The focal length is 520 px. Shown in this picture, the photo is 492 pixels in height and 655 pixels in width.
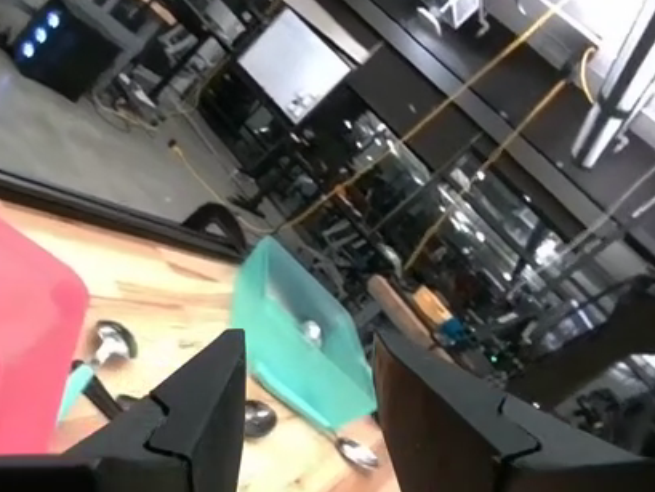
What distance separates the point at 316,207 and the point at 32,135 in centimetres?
257.1

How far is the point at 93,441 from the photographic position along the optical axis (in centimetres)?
5.8

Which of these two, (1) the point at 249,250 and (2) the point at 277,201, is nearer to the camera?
(1) the point at 249,250

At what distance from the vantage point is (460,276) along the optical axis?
455.2 cm

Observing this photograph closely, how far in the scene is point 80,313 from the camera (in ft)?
0.842

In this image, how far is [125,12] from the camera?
337.2 cm

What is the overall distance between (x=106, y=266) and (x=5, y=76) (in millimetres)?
2869

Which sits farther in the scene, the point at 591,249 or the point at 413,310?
the point at 591,249

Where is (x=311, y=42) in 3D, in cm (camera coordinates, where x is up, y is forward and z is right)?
(187.4, 485.8, -16.2)

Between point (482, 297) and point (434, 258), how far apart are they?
506 millimetres

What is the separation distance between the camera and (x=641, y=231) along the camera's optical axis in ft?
14.780

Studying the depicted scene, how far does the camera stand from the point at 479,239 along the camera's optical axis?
4.584m

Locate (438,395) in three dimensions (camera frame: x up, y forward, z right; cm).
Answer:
(-2.2, 7.7, 1.6)

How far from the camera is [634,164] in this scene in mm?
4553

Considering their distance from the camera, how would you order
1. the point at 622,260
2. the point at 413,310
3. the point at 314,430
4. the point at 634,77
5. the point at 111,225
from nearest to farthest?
the point at 111,225, the point at 314,430, the point at 413,310, the point at 634,77, the point at 622,260

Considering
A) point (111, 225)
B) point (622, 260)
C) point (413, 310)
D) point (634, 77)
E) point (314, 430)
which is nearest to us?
point (111, 225)

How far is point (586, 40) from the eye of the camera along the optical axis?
4.318 metres

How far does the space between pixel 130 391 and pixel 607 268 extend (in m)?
4.807

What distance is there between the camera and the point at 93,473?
0.107 feet

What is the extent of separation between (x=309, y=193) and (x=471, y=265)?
1.510 meters

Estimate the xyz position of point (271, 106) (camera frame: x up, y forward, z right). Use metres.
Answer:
(1.313, 4.915, -0.541)

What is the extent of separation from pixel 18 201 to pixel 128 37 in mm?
3297

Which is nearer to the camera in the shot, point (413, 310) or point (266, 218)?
point (413, 310)
